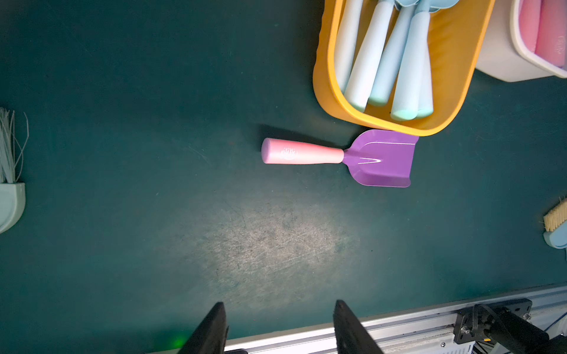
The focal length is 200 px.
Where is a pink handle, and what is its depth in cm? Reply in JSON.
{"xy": [337, 157], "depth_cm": 24.4}
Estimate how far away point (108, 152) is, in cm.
20.2
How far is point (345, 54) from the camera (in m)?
0.214
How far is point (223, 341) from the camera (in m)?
0.088
